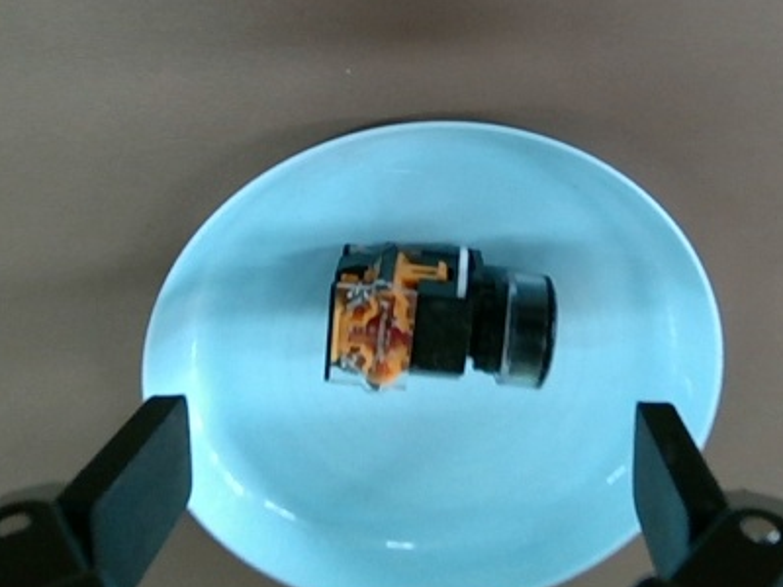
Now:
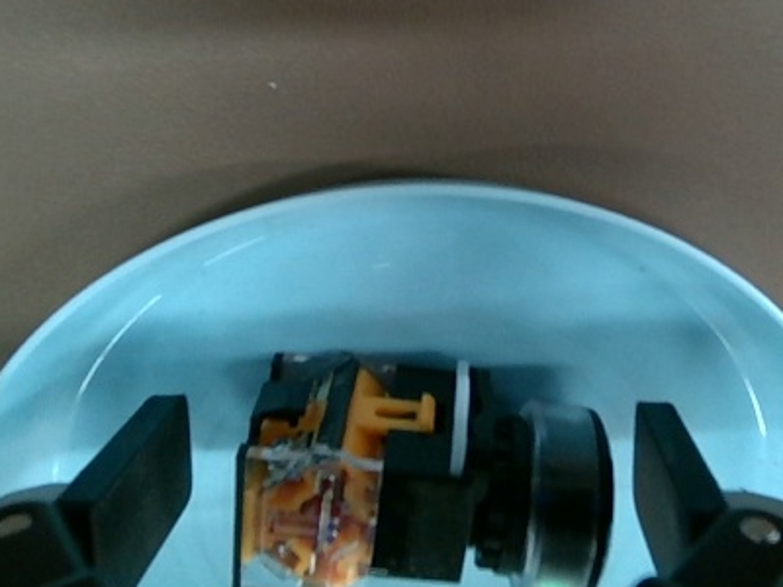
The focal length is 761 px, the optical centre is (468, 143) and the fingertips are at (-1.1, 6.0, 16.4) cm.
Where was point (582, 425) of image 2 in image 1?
[539, 285]
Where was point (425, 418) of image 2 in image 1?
[441, 274]
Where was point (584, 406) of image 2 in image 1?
[541, 272]
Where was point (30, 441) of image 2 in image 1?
[191, 305]
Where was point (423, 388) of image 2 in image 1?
[439, 257]
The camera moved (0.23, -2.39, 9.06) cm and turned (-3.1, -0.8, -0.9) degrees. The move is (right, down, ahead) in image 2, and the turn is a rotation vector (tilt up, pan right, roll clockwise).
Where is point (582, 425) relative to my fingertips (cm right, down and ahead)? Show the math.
Match in image 1: (539, 285)
Lens distortion: small
With the camera's turn undone = (539, 285) rotated by (3.1, 0.8, 0.9) degrees = (547, 244)
Disparity in y = 244 - 425 = -181 px
Pixels from centre = 244 - 143 = 101 px
Depth = (focal length * move down - pixels from centre * move ahead) / disparity = (761 * (-2.39) - 101 * 9.06) / (-181) = (-1818.79 - 915.06) / (-181) = -2733.85 / (-181) = 15.1 cm
Right of the camera = (x - centre x) * depth / focal length = (582 - 468) * 15.1 / 761 = 2.3 cm
Down from the camera = (y - centre y) * depth / focal length = (425 - 143) * 15.1 / 761 = 5.6 cm
From the fingertips = (right, down, depth) - fingertips = (2.3, 5.6, 15.1) - (-1.1, 6.0, 16.4) = (3.4, -0.4, -1.3) cm
If I closed now, would that point be between the fingertips? maybe
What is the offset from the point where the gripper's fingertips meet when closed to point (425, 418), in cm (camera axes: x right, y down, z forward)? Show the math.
Match in image 1: (441, 274)
Lens distortion: small
With the camera's turn undone = (441, 274) rotated by (3.1, 0.8, 0.9) degrees = (450, 232)
Disparity in y = 232 - 418 = -186 px
Pixels from centre = 232 - 143 = 89 px
Depth = (focal length * move down - pixels from centre * move ahead) / disparity = (761 * (-2.39) - 89 * 9.06) / (-186) = (-1818.79 - 806.34) / (-186) = -2625.13 / (-186) = 14.1 cm
Right of the camera = (x - centre x) * depth / focal length = (425 - 468) * 14.1 / 761 = -0.8 cm
Down from the camera = (y - centre y) * depth / focal length = (418 - 143) * 14.1 / 761 = 5.1 cm
From the fingertips = (right, down, depth) - fingertips = (-0.8, 5.1, 14.1) - (-1.1, 6.0, 16.4) = (0.3, -0.9, -2.3) cm
If I closed now, would that point be between the fingertips? maybe
